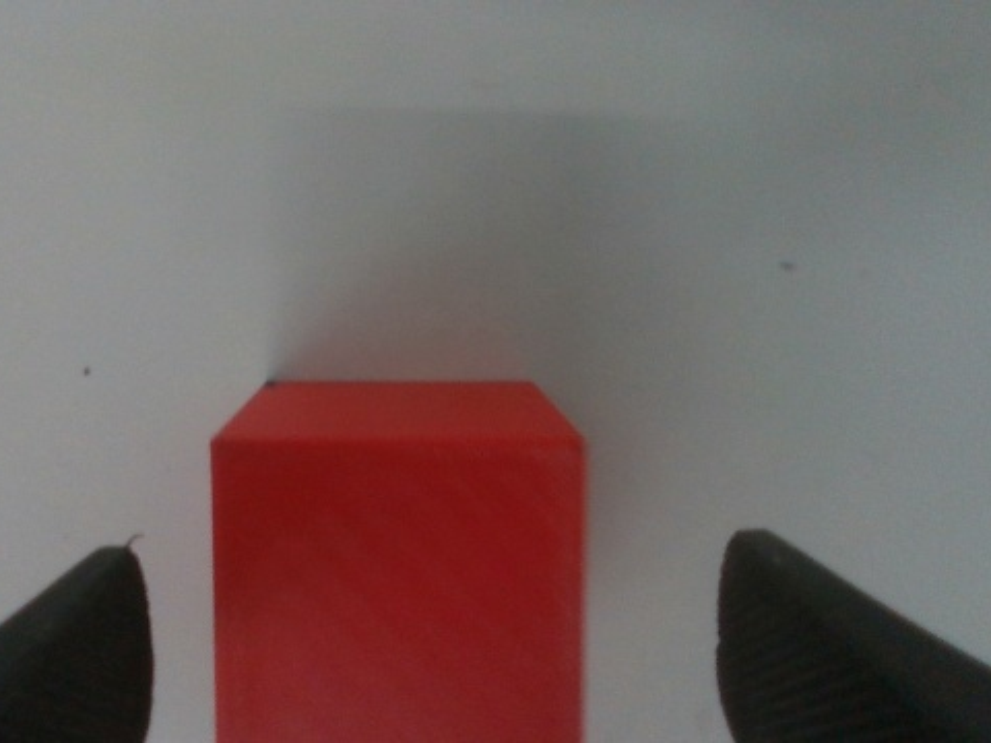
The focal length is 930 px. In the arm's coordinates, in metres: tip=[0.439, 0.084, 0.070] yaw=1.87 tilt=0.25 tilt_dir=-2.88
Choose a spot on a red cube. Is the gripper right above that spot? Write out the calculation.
Red cube: at (397, 568)
Going straight down, the gripper lands at: (437, 581)
Error right in the image: about -0.006 m
Error up in the image: about 0.002 m
Image right, in the arm's axes = (cos(yaw), sin(yaw)) = (cos(1.87), sin(1.87)) = (-0.295, 0.956)
Image up, in the arm's axes = (-sin(yaw), cos(yaw)) = (-0.956, -0.295)
Move = error right * image right + error up * image up = -0.006 * (-0.295, 0.956) + 0.002 * (-0.956, -0.295) = (0.000, -0.006) m
New position = tip + move = (0.439, 0.084) + (0.000, -0.006) = (0.439, 0.078) m
Distance to move = sqrt(0.000^2 + (-0.006)^2) = 0.006 m
Lined up (within 0.02 m)? 0.006 < 0.02, so yes
